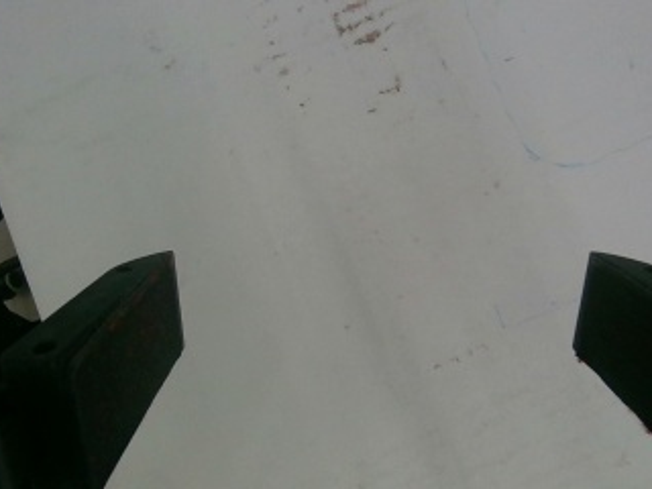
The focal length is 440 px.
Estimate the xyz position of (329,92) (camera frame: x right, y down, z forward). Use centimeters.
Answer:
(0.2, -9.0, 26.3)

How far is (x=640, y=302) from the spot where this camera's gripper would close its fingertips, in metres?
0.057

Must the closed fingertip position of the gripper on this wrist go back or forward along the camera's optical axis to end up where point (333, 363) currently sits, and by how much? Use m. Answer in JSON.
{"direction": "forward", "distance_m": 0.146}

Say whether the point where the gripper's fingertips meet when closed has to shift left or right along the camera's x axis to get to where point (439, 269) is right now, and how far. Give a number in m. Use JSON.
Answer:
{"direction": "right", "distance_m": 0.055}

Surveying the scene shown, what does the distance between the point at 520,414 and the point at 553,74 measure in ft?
0.670

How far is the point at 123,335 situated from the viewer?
0.073m

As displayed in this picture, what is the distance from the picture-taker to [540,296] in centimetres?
25.9

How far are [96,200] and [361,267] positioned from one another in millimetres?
162

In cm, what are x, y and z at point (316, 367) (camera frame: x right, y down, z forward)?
(-0.5, 7.2, 25.9)

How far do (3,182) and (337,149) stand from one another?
200 mm

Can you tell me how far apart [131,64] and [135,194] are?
7.8cm

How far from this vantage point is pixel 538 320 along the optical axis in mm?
259

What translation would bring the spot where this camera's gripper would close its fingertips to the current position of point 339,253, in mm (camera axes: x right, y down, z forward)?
(-3, -1, 148)

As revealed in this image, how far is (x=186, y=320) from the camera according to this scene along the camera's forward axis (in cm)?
26.1

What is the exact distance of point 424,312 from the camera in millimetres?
259

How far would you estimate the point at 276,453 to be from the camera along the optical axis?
258mm

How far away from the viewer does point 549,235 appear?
26.0 centimetres

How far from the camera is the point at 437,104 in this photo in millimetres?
262

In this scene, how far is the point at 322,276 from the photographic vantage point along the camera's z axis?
0.260 metres

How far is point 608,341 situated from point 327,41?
234 millimetres

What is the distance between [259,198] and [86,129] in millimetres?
112

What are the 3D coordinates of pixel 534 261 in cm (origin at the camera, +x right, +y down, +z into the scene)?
(12.4, 1.0, 26.0)
